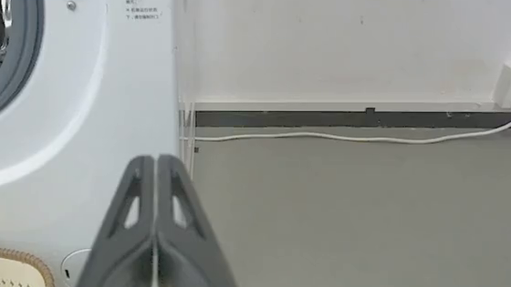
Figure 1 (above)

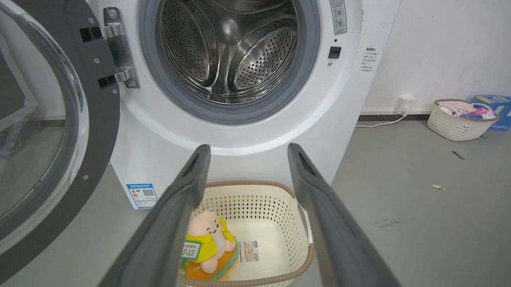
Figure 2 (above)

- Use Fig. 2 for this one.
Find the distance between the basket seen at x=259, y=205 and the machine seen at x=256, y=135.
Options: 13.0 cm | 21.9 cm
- 21.9 cm
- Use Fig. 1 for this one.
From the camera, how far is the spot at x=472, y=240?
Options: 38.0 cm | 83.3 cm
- 83.3 cm
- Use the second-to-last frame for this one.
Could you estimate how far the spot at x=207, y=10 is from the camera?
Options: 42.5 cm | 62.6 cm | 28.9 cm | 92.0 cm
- 92.0 cm
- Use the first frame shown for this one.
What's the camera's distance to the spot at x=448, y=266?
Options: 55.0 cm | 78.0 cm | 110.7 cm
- 78.0 cm
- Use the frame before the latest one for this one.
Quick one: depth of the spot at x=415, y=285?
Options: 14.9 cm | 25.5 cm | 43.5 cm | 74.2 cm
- 74.2 cm
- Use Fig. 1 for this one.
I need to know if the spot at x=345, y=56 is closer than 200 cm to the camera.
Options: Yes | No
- Yes
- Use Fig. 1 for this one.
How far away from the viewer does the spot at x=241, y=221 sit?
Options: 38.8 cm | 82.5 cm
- 82.5 cm
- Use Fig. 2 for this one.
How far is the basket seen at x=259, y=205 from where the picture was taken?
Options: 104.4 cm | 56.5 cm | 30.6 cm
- 56.5 cm
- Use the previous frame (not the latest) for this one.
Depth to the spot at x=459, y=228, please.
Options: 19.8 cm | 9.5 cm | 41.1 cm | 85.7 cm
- 85.7 cm
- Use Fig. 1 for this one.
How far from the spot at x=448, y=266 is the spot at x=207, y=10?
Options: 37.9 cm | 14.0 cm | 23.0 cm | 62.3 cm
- 62.3 cm
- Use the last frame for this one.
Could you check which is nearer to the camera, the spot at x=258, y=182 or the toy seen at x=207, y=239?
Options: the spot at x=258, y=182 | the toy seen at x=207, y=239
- the toy seen at x=207, y=239
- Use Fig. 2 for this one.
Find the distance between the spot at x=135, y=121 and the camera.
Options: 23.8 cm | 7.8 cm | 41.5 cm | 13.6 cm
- 41.5 cm
